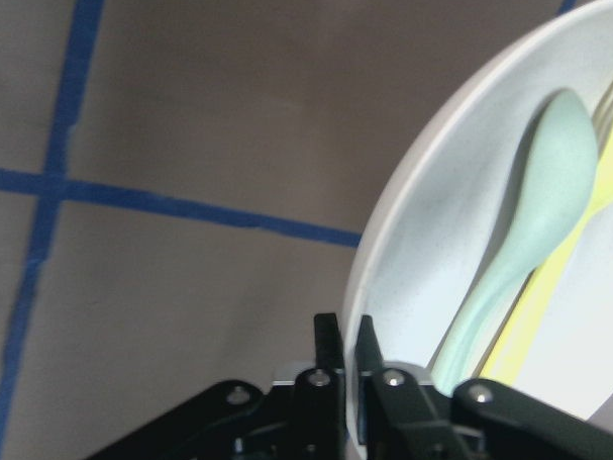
How far do you reckon the spot at column 201, row 81 is from the spot at column 106, row 49? Answer in inches.
1.6 inches
quick q: the spot at column 125, row 44 farther from cam than the spot at column 440, row 445?
yes
what is distance between the spot at column 60, row 150 and the spot at column 440, row 445
Answer in inches.
7.6 inches
I'd like the distance from the camera to the spot at column 148, row 86. Answer in inches.
8.1 inches
The spot at column 106, row 49 — depth? Answer in inches.
7.7 inches
